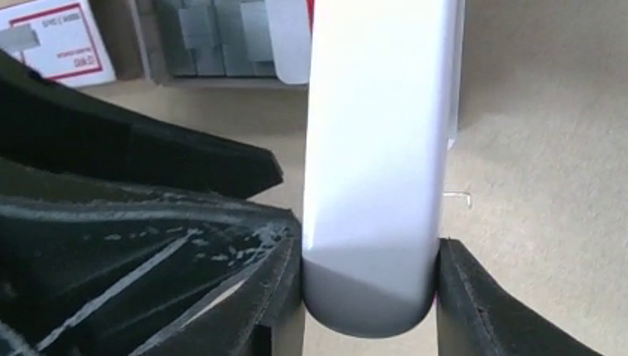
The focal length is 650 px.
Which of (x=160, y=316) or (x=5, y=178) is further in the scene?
(x=160, y=316)

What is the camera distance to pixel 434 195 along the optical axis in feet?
0.413

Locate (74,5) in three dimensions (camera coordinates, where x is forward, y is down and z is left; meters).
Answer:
(0.259, -0.066, 0.091)

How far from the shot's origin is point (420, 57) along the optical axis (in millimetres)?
123

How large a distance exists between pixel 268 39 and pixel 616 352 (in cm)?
16.5

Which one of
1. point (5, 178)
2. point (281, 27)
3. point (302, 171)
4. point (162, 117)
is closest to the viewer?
point (5, 178)

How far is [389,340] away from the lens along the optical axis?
267 mm

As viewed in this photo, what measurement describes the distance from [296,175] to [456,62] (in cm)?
13.3

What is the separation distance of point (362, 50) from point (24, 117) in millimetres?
121

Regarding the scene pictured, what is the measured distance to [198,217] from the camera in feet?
0.594

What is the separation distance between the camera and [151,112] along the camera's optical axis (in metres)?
0.282

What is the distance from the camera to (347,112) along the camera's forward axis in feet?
0.415

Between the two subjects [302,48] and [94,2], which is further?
[94,2]

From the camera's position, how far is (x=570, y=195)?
0.682 ft

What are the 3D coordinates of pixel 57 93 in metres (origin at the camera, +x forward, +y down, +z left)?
(0.204, -0.025, 0.076)

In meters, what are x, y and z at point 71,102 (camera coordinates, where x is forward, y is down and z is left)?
(0.204, -0.023, 0.072)

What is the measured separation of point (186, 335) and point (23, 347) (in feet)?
0.326

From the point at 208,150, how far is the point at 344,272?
10.2 centimetres

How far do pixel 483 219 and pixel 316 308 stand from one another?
112mm

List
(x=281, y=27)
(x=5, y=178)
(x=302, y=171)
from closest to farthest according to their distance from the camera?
(x=5, y=178) → (x=281, y=27) → (x=302, y=171)

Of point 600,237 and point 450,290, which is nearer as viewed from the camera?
point 450,290

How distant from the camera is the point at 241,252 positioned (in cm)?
19.1

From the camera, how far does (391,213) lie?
12.7cm
